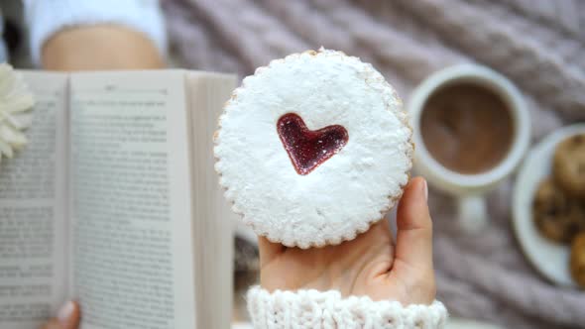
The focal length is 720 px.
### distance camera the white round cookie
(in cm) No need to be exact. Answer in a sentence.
That's 37 centimetres.

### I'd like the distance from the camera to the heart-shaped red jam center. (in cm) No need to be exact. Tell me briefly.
Somewhere near 38 centimetres.

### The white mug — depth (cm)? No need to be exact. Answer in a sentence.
The camera is 51 centimetres from the white mug.

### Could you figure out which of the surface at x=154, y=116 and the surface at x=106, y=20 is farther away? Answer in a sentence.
The surface at x=106, y=20 is the farther one.

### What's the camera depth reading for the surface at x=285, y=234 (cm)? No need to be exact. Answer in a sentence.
It's 37 centimetres away.

